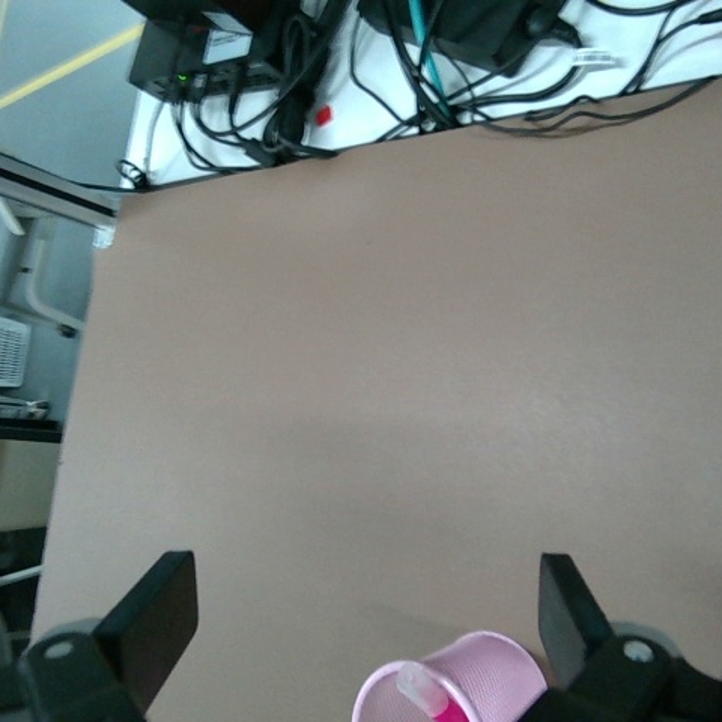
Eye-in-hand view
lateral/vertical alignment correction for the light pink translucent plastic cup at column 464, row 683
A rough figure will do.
4 cm to the right and 13 cm down
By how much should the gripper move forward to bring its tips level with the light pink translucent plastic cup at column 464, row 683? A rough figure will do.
15 cm
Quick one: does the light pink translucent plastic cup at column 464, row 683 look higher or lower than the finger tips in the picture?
lower
